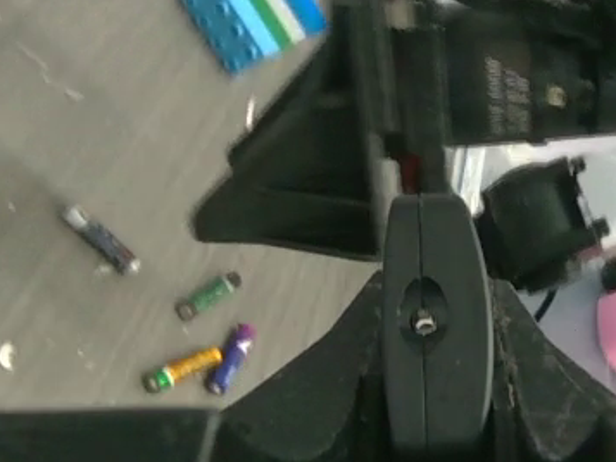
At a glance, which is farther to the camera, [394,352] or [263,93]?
[263,93]

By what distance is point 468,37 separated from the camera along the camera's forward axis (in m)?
0.26

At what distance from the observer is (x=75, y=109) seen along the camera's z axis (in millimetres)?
407

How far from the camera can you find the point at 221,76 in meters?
0.50

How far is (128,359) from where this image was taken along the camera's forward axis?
14.83 inches

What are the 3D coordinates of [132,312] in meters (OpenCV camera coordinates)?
(-0.083, 0.039, 0.387)

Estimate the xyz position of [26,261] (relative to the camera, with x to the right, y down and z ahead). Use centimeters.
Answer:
(-12.1, 1.3, 35.8)

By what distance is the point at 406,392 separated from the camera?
8.6 centimetres

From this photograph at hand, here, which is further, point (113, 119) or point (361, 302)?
point (113, 119)

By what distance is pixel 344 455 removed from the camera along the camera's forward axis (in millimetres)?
63

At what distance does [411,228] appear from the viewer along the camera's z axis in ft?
0.32

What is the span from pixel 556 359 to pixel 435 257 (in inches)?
0.79

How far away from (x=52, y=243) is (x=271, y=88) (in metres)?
0.22

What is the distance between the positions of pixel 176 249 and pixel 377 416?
347mm

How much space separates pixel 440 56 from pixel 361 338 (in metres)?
0.17

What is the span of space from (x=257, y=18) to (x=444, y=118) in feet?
0.91

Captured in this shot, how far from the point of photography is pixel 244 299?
44.4cm

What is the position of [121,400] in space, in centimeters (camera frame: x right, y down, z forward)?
(-8.2, 7.7, 36.6)

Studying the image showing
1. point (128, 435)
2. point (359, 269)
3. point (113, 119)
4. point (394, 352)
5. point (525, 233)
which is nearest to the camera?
point (128, 435)

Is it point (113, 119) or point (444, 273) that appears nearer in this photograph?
point (444, 273)

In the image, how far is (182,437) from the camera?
3.7 cm

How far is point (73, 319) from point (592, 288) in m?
0.67

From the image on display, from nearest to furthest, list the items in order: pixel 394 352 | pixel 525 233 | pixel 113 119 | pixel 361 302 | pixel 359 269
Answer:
pixel 394 352
pixel 361 302
pixel 113 119
pixel 525 233
pixel 359 269
